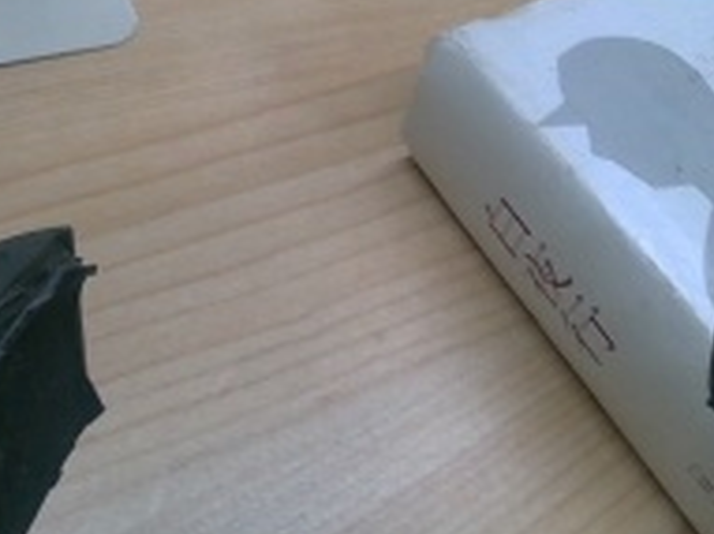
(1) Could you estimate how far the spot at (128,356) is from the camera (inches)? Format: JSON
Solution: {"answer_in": 6.2}
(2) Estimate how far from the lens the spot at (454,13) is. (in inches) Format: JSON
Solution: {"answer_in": 9.3}
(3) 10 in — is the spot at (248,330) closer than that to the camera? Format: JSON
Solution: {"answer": true}
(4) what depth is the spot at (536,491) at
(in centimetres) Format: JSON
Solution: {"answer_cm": 15.8}
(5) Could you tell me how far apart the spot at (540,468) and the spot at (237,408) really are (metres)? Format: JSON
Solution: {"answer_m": 0.060}
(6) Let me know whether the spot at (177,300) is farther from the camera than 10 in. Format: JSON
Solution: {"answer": false}
